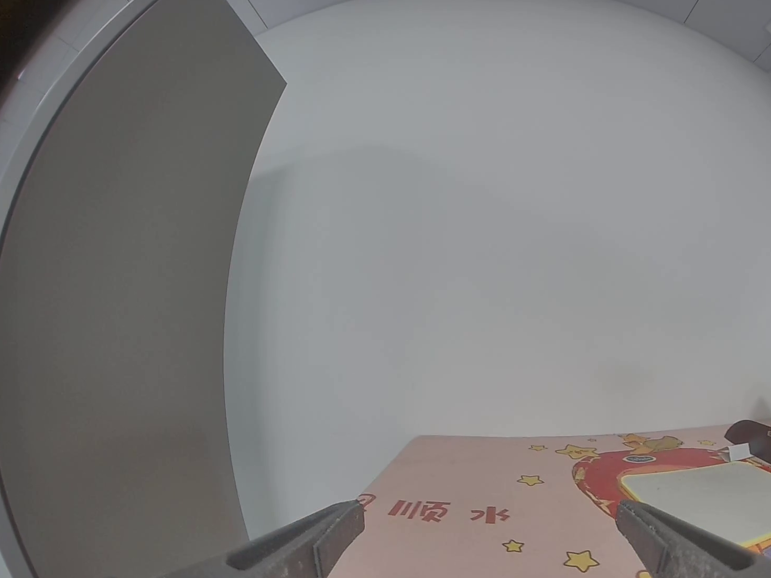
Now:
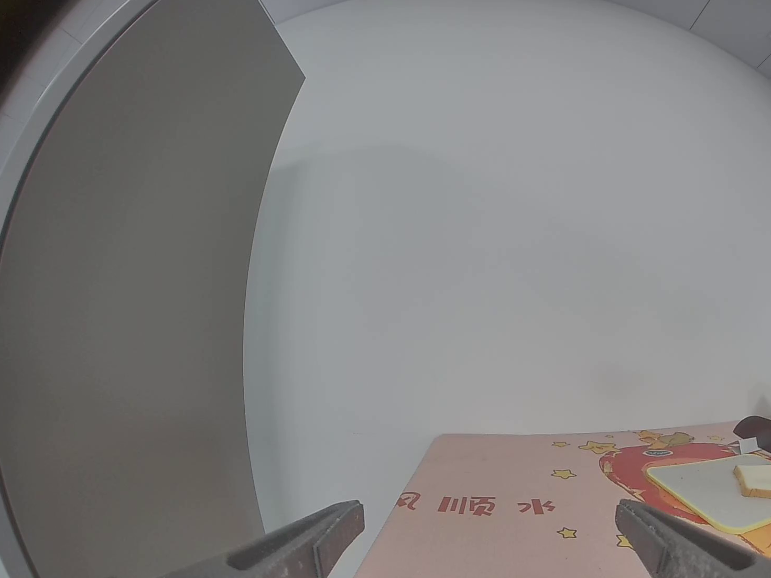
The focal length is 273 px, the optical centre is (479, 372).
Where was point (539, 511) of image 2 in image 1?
[491, 519]
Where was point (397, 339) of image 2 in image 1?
[375, 340]
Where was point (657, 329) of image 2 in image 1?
[645, 328]
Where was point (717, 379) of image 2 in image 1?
[711, 380]
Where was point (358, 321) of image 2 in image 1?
[337, 322]
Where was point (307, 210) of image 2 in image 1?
[291, 213]
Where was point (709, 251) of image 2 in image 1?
[703, 246]
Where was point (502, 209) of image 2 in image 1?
[482, 207]
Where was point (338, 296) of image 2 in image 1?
[319, 297]
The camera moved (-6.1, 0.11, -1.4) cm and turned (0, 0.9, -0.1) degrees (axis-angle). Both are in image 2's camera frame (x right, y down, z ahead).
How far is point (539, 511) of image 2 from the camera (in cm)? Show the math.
In image 1: (491, 519)
Lens distortion: too large to triangulate
Estimated depth ≈ 29.2 cm
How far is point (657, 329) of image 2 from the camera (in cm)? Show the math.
In image 1: (645, 328)
Lens distortion: too large to triangulate
Estimated depth ≈ 63.3 cm
